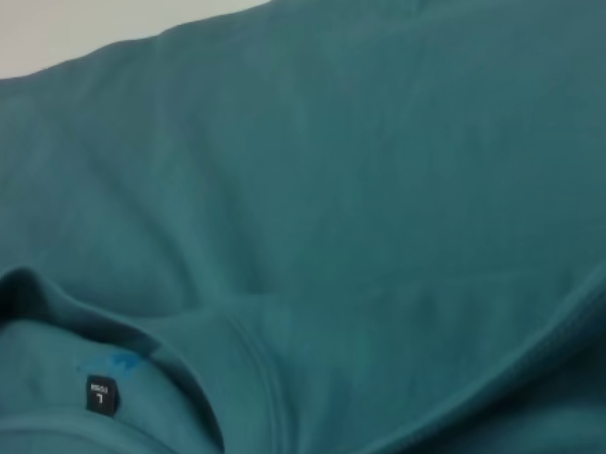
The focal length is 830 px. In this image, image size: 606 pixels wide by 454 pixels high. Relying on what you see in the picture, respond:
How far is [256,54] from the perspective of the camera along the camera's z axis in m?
0.51

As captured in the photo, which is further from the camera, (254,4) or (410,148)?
(254,4)

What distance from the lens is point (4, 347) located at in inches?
15.79

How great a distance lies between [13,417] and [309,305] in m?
0.14

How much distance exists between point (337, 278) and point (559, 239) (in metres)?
0.09

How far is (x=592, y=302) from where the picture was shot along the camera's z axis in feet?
0.83

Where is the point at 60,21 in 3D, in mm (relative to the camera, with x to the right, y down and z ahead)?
(-193, -164, 703)

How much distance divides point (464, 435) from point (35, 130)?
16.27 inches

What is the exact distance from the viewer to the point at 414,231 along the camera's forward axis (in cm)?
33.4

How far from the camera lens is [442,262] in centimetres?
31.4

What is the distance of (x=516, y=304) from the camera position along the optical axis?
28.3 centimetres

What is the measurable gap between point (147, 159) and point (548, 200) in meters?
0.25

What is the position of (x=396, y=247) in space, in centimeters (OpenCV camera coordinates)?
(3.7, 0.8, 33.2)

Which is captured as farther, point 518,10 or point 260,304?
point 518,10

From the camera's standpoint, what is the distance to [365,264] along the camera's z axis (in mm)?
332

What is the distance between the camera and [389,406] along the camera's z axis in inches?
10.77

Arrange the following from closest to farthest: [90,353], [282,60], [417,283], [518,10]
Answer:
1. [417,283]
2. [90,353]
3. [518,10]
4. [282,60]

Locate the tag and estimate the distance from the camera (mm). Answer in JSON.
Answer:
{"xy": [100, 393], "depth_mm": 346}
